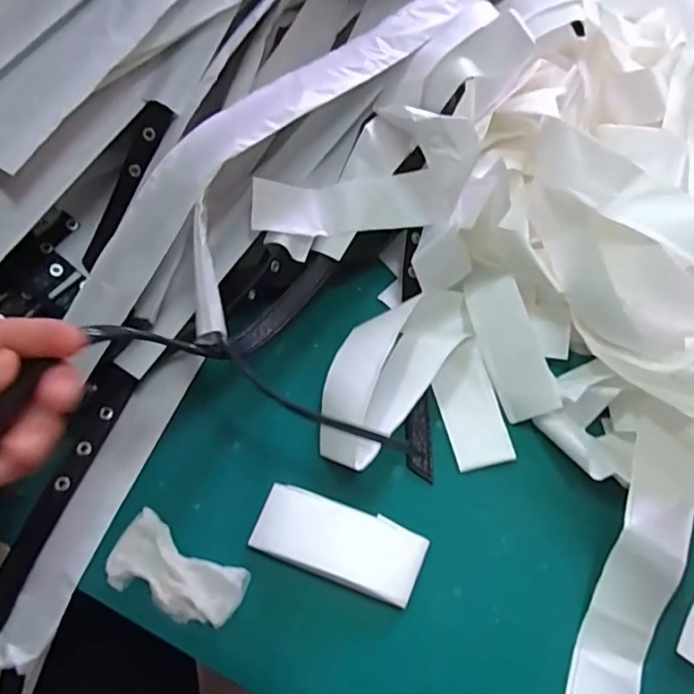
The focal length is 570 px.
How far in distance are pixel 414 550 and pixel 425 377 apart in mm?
127

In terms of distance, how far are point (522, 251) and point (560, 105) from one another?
0.121 meters

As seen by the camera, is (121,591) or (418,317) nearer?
(121,591)

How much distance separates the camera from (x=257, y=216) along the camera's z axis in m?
0.462

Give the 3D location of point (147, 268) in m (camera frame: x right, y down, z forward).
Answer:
(-0.142, -0.056, 0.403)

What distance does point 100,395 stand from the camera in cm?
43.5

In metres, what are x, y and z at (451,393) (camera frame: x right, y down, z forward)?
(0.085, 0.038, 0.465)

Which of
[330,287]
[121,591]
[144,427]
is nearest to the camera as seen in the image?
[121,591]

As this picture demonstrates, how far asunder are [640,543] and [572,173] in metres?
0.275

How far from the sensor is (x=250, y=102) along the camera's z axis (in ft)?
1.468

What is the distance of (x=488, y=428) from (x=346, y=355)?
12.8cm

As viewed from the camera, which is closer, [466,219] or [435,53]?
[466,219]

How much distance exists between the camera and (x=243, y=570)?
39.6cm

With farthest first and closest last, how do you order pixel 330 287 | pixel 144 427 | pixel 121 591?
pixel 330 287 > pixel 144 427 > pixel 121 591

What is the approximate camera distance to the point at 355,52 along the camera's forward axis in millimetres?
513

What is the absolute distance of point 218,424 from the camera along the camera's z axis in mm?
444

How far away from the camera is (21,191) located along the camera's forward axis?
0.402 metres

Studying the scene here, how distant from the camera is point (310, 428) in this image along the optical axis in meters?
0.443

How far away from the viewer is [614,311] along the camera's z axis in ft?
1.458

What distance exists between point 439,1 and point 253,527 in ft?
1.720

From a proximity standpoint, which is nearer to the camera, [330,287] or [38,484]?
[38,484]

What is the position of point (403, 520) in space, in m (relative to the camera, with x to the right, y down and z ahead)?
(0.043, 0.131, 0.425)

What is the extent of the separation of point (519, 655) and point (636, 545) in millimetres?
111
